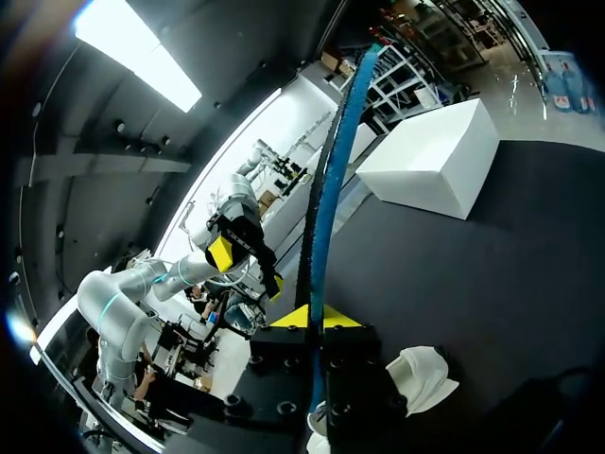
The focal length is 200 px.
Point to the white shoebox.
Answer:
(435, 156)

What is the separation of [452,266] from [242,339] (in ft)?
11.039

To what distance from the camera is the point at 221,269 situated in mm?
210

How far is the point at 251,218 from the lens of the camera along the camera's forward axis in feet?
1.112

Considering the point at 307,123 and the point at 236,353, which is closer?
the point at 236,353

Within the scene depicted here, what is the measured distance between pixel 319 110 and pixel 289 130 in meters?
0.913

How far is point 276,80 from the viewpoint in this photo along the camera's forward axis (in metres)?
3.677

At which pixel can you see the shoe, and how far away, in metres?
(422, 379), 0.153 metres

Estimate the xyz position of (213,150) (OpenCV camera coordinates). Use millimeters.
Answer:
(-2415, -1912, 3901)

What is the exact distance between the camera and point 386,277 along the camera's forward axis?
1.447 ft

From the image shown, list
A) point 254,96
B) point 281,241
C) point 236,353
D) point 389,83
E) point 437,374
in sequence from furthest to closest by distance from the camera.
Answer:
1. point 254,96
2. point 389,83
3. point 236,353
4. point 281,241
5. point 437,374

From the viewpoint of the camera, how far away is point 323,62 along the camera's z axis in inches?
135.59

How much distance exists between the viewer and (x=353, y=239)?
0.672m

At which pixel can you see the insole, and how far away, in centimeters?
(330, 188), 8.2 centimeters

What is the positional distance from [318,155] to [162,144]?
3.162 meters

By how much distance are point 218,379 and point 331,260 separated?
3.493m

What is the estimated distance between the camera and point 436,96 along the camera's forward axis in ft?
6.979

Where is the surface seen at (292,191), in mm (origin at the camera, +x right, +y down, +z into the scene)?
(-453, -774, 3652)

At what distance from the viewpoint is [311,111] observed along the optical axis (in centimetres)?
410.4

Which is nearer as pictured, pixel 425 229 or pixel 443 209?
pixel 443 209
